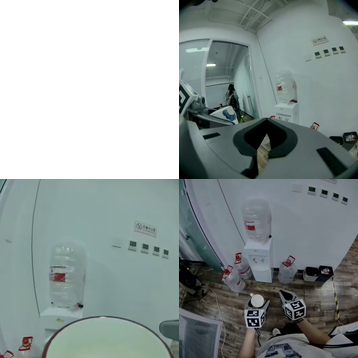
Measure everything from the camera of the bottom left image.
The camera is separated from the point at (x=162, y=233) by 100.6 cm.
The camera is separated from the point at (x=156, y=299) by 94.2 cm.
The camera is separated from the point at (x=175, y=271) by 97.7 cm.
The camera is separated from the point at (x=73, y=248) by 72.6 cm.
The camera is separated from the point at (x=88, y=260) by 95.5 cm.
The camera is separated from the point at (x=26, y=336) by 85.9 cm.
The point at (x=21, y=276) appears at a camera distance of 91.5 cm.
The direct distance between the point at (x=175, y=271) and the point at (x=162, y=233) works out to 46.9 cm.
